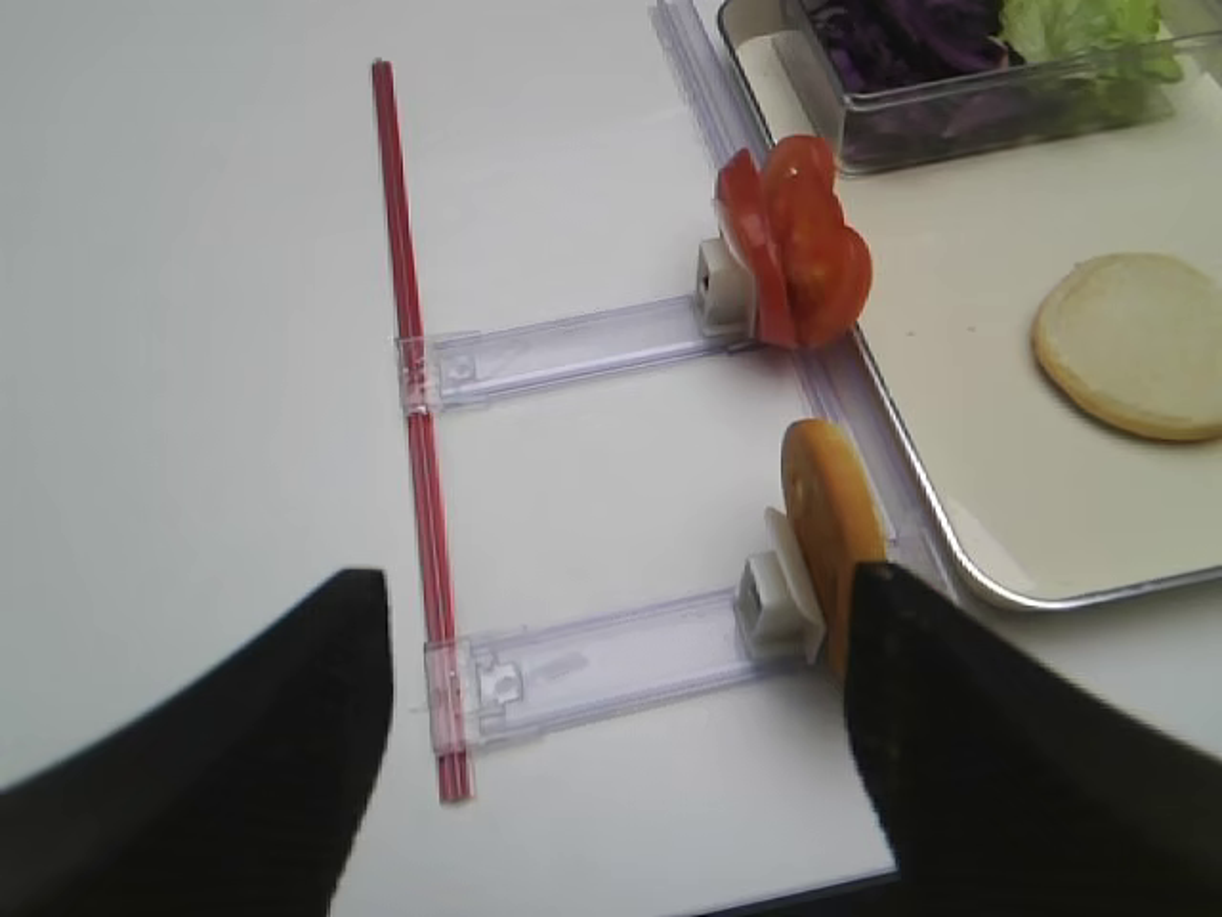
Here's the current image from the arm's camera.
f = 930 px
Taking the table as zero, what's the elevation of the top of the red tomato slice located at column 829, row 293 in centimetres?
5.5

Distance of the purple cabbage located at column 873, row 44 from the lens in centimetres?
46.2

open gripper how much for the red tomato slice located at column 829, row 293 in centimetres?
3.6

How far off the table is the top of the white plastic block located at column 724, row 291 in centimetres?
4.5

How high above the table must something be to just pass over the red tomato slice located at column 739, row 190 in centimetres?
6.1

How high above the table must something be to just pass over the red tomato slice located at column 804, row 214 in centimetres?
5.9

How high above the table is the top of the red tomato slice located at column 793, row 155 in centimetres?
6.4

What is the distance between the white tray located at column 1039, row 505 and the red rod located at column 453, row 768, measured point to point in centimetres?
23.6

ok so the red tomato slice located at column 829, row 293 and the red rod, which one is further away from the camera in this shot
red tomato slice

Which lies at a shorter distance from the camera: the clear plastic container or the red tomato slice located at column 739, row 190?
red tomato slice

